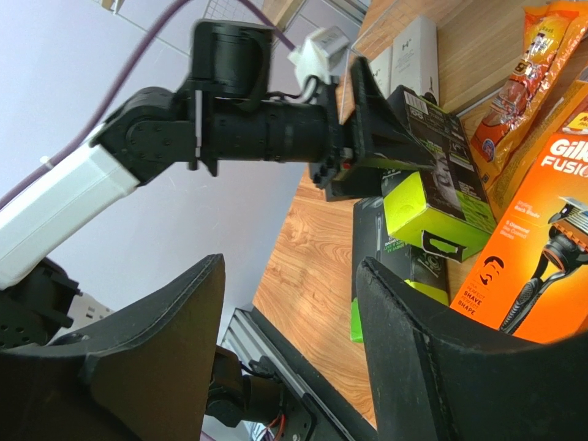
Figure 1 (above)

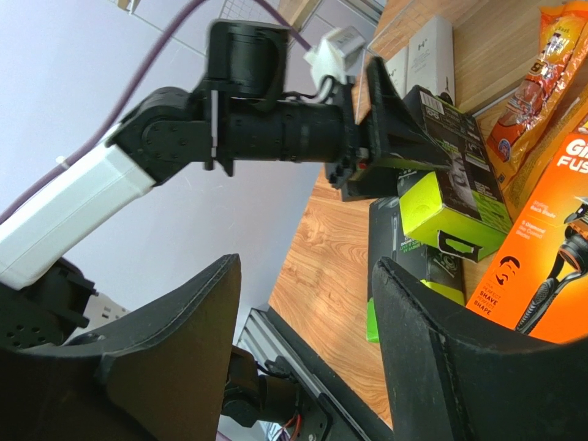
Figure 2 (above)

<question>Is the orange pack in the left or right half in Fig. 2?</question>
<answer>right</answer>
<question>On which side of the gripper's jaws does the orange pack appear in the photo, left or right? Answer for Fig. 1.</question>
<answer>right</answer>
